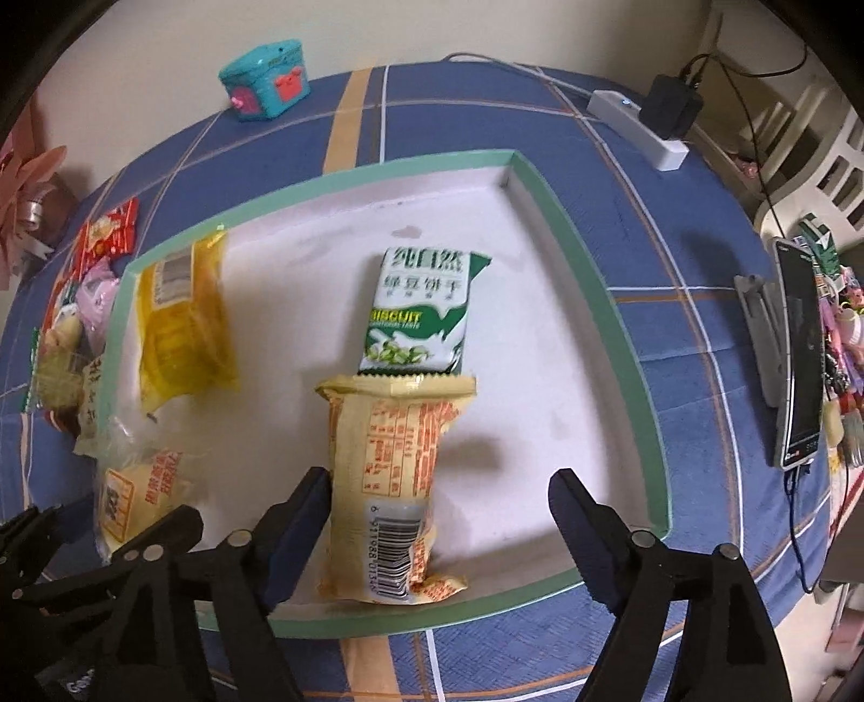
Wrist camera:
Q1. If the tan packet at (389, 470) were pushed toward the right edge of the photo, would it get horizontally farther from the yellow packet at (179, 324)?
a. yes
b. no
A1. a. yes

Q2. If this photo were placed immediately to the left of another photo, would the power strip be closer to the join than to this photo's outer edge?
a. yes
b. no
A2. a. yes

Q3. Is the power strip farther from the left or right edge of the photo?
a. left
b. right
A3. a. left

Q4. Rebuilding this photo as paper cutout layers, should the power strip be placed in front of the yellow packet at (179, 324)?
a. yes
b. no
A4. b. no

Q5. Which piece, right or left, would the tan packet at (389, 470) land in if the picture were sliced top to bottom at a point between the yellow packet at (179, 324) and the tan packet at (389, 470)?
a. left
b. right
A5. b. right

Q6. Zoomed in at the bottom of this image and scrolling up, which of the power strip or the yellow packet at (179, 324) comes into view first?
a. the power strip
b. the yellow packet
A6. b. the yellow packet

